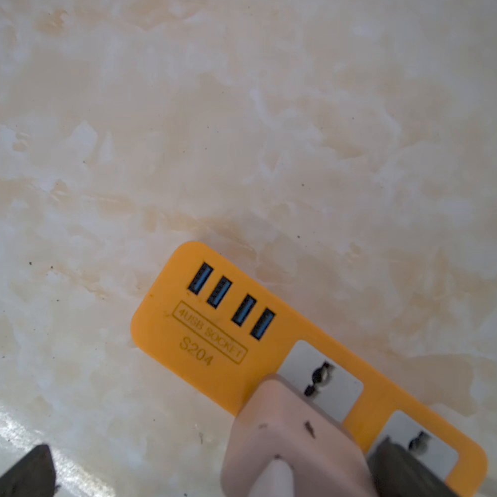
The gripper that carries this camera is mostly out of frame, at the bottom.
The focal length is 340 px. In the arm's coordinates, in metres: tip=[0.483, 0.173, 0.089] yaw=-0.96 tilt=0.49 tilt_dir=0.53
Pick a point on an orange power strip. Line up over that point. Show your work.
Orange power strip: pixel (225, 334)
Going straight down, the gripper lands at: (218, 469)
Offset right in the image ≈ 0.004 m
Offset up in the image ≈ 0.032 m
Image right, in the arm's axes = (cos(yaw), sin(yaw)) = (cos(-0.96), sin(-0.96)) = (0.574, -0.819)
Image up, in the arm's axes = (-sin(yaw), cos(yaw)) = (0.819, 0.574)
Move = offset right × image right + offset up × image up = 0.004 × (0.574, -0.819) + 0.032 × (0.819, 0.574) = (0.029, 0.015) m
Goal = tip + move = (0.483, 0.173) + (0.029, 0.015) = (0.512, 0.188) m
Distance to move = √(0.029² + 0.015²) = 0.033 m
Lined up already (within 0.02 m)? 0.033 ≥ 0.02, so no
